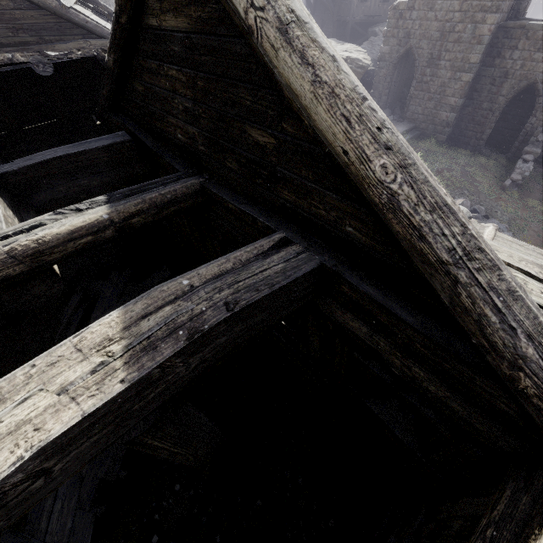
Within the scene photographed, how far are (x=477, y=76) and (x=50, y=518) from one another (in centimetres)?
2554

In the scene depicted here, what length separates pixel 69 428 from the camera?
4.95 ft

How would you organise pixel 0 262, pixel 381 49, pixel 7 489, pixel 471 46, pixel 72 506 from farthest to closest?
pixel 381 49 → pixel 471 46 → pixel 72 506 → pixel 0 262 → pixel 7 489

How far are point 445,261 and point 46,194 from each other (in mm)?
5444

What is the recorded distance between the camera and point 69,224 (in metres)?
2.96

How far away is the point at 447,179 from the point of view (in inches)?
566

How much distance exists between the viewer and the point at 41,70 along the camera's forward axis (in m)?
3.97

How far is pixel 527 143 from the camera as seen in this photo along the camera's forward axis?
634 inches

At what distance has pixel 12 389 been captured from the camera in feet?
5.49

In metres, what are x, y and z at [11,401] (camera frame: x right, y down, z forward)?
(-1.56, 0.78, 1.63)

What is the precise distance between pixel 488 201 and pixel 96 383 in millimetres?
17665

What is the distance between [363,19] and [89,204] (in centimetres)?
3407

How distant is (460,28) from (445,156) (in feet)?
21.8

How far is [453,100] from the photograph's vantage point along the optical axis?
54.5ft

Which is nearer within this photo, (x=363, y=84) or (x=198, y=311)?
(x=198, y=311)

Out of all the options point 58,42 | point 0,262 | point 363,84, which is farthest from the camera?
point 363,84

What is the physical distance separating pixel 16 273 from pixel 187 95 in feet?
8.88

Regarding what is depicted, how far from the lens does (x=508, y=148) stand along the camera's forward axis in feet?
62.9

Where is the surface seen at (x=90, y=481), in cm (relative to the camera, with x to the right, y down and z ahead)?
(-351, 406, 525)

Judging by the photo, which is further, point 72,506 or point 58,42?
point 58,42

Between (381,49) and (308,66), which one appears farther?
(381,49)

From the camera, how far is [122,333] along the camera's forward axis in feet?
6.19

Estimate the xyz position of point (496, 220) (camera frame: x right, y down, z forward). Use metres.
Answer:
(10.80, -2.46, 13.02)
